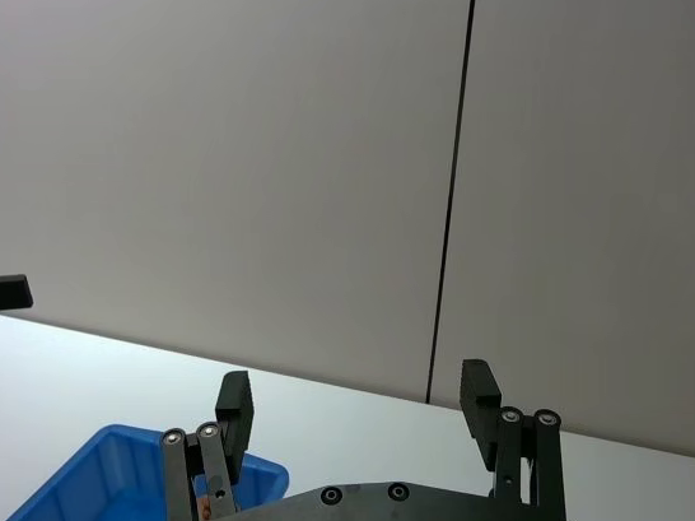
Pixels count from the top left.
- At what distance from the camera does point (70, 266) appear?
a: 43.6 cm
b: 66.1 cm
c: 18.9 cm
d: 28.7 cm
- b
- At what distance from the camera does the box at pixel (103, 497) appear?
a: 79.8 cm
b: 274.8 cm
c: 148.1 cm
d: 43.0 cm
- d
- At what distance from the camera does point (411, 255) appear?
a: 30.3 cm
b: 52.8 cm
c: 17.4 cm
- b
